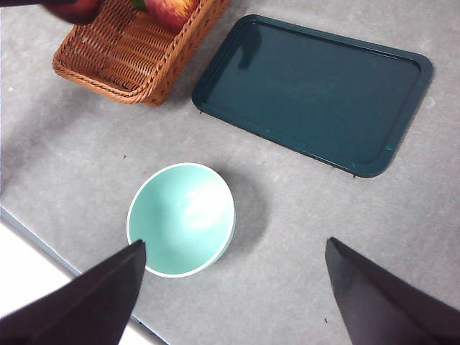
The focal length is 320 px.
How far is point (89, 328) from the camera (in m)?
0.085
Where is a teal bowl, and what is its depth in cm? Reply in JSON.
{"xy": [181, 219], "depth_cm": 39.1}
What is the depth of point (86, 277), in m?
0.092
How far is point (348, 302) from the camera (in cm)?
10.3
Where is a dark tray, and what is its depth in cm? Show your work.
Position in the image: (313, 93)
Edge pixels: (219, 46), (410, 124)
Size in pixels = √((410 - 219)² + (124 - 46)²) = 206 px
True size ≈ 27.1 cm
Distance from the camera = focal length · true size / size in pixels = 320 · 27.1 / 206 = 42.1 cm
